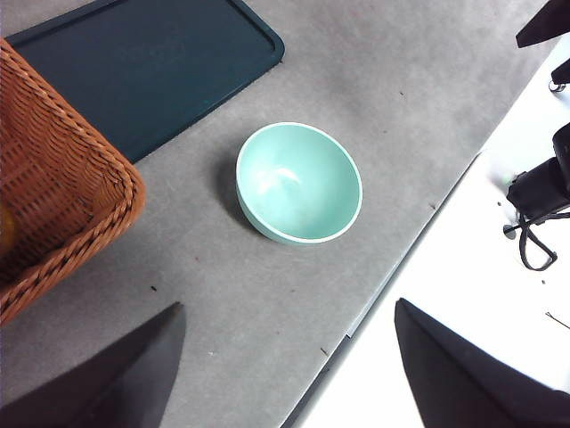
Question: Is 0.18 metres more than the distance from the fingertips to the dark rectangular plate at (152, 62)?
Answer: no

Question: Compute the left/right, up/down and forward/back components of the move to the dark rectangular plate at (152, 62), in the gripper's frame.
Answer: left: 0.144 metres; up: 0.071 metres; forward: 0.341 metres

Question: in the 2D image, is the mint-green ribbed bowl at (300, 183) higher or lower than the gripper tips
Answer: higher

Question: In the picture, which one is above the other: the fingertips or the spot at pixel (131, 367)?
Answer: the fingertips

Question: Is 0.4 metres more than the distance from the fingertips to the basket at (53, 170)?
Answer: yes

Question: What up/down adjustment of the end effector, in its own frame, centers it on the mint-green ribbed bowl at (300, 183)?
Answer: down: 0.045 metres

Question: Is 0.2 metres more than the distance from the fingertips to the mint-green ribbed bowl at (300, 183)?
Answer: no

